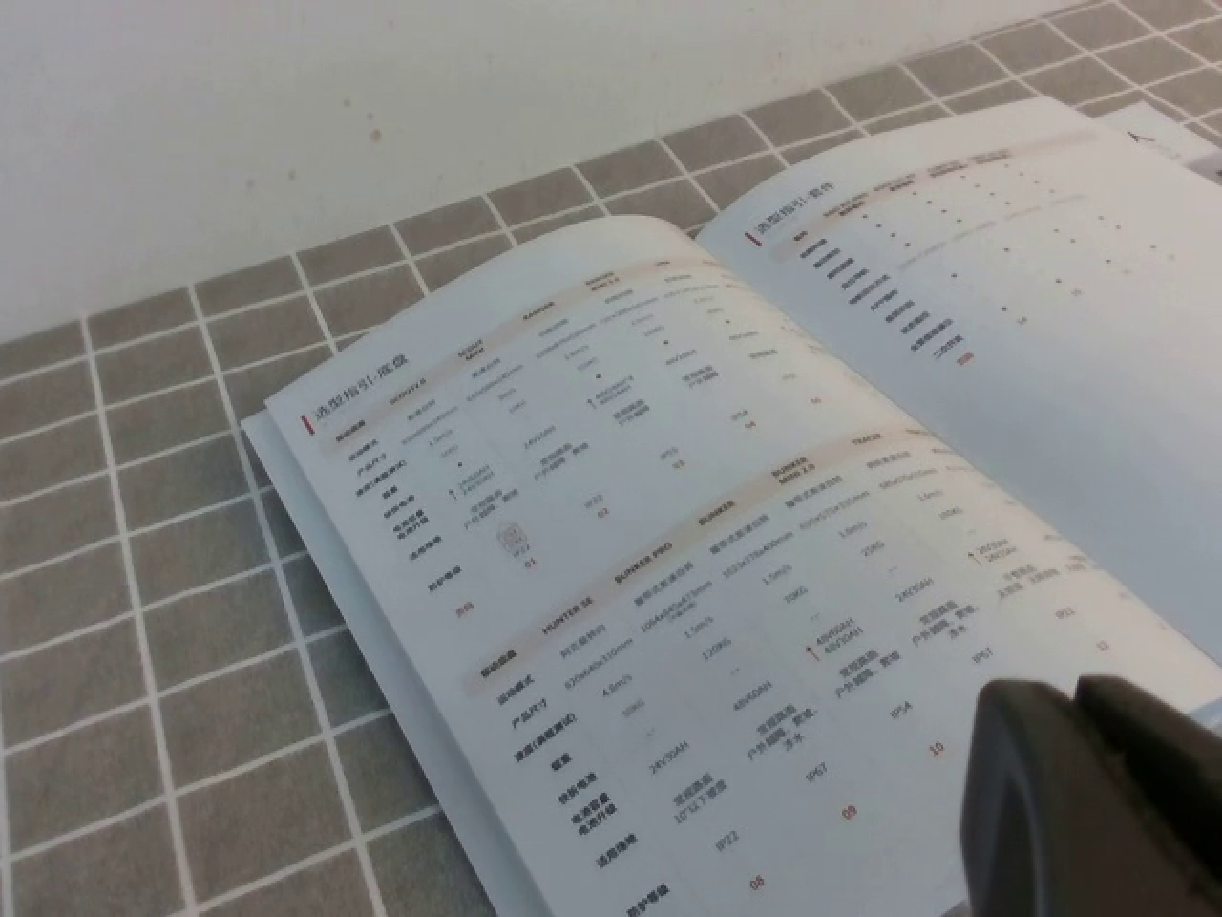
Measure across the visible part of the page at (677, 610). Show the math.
True size ≈ 18.8 cm
Endpoints: (463, 747), (939, 443)
Apparent size = √((939 − 463)² + (747 − 443)²) = 565 px
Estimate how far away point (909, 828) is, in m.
0.29
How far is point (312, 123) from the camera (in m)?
0.52
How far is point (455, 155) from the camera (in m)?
0.56
